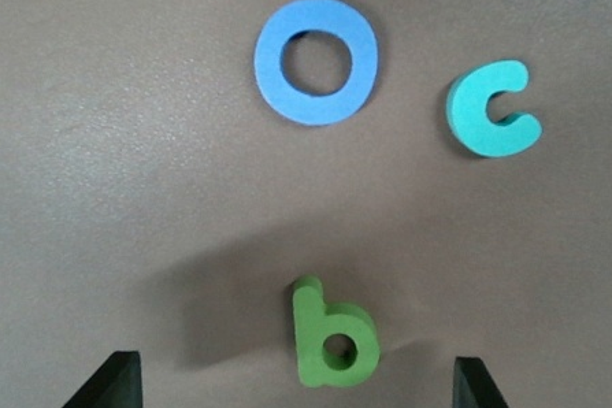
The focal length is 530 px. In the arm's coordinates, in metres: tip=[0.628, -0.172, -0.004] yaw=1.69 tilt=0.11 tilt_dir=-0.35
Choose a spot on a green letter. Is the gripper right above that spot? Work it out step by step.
Green letter: pixel (319, 319)
Spot straight below the gripper: (299, 376)
Error right in the image ≈ 0.008 m
Error up in the image ≈ 0.023 m
Image right, in the arm's axes = (cos(yaw), sin(yaw)) = (cos(1.69), sin(1.69)) = (-0.119, 0.993)
Image up, in the arm's axes = (-sin(yaw), cos(yaw)) = (-0.993, -0.119)
Move = error right × image right + error up × image up = 0.008 × (-0.119, 0.993) + 0.023 × (-0.993, -0.119) = (-0.024, 0.005) m
Target = tip + move = (0.628, -0.172) + (-0.024, 0.005) = (0.604, -0.167) m
Length of the move = √((-0.024)² + 0.005²) = 0.025 m
Lined up (within 0.02 m)? 0.025 ≥ 0.02, so no
